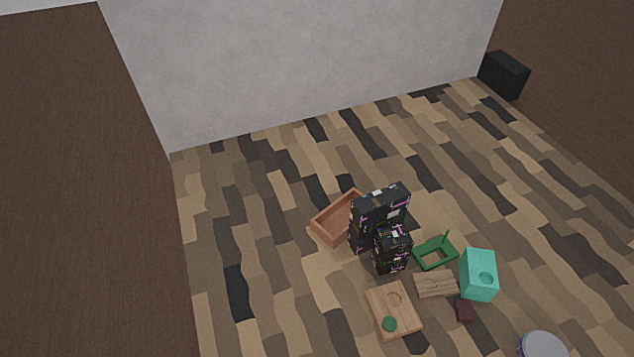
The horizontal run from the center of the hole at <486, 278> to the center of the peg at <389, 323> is 21.7 cm.
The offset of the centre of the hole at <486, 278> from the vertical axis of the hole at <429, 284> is 10.3 cm.
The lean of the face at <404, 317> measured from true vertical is 90 degrees.
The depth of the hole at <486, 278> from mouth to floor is 1.5 cm.
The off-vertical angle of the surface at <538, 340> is 90 degrees.
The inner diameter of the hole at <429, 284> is 2.8 cm.
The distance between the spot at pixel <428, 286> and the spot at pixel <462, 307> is 7.9 cm.
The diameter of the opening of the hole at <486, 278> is 2.9 cm.
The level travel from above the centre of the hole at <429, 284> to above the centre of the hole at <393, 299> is 9.2 cm.
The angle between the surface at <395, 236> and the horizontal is 0 degrees.
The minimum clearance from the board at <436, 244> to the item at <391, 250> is 2.8 cm.
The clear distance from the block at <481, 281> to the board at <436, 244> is 0.8 cm.
